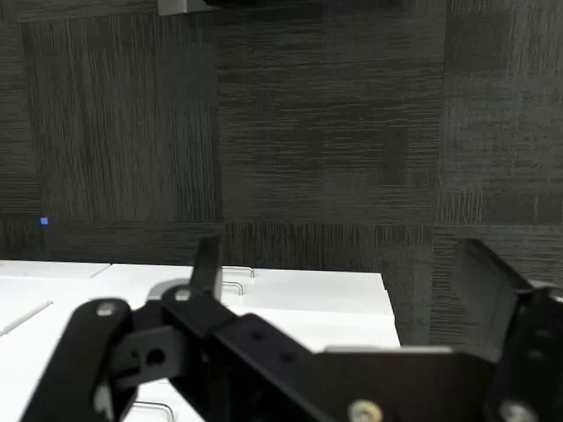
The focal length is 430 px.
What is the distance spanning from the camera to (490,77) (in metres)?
1.152

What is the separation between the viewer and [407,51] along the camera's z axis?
3.800ft

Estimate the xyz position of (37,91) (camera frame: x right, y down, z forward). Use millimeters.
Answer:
(-764, -376, 1312)

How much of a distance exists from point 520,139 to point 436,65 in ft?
0.976

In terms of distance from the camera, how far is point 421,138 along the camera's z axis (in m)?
1.204

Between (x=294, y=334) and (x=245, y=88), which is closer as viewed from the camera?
(x=294, y=334)

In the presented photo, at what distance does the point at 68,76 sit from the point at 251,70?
1.869ft

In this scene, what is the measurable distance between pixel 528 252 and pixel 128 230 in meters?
1.198

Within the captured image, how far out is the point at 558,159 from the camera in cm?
118.1

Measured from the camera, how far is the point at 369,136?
1.219 m

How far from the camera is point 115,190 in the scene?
135.1 cm

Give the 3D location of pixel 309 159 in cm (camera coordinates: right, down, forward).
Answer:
(7.9, -15.0, 125.2)

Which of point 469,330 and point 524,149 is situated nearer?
point 524,149

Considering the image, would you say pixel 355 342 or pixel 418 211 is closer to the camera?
pixel 355 342

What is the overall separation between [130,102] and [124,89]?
0.138 feet

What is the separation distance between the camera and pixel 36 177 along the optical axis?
1.377m

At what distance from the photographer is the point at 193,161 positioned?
1.296 metres

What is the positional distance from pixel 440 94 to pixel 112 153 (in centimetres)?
97.2

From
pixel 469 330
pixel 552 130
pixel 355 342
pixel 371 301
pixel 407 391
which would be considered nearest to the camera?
pixel 407 391

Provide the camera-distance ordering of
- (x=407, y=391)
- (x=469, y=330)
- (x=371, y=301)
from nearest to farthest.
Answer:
(x=407, y=391), (x=371, y=301), (x=469, y=330)

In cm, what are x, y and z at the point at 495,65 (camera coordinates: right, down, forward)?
(55.1, -37.5, 114.4)

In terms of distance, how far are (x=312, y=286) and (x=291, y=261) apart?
23.2 centimetres

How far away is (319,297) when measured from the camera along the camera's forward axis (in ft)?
3.399
